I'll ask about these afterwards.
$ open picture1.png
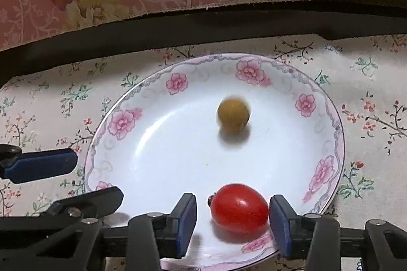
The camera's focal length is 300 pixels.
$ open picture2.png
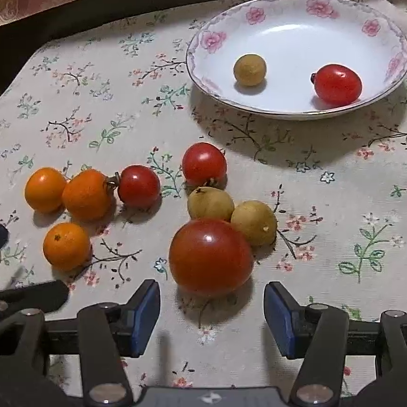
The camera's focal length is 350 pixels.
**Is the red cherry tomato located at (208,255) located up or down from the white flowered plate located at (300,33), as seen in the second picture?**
Down.

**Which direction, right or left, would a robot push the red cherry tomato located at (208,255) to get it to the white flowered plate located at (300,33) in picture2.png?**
Right.

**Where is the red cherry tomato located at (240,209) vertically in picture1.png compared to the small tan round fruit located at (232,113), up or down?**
Down.

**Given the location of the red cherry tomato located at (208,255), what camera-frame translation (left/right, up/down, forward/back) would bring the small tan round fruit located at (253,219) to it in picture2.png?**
Left: 2.4 centimetres / down: 1.6 centimetres / back: 2.3 centimetres.

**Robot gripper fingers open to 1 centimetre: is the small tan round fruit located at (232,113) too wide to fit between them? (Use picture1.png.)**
Yes.

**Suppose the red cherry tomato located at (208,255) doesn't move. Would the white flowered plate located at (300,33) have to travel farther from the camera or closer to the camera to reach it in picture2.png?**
Closer.

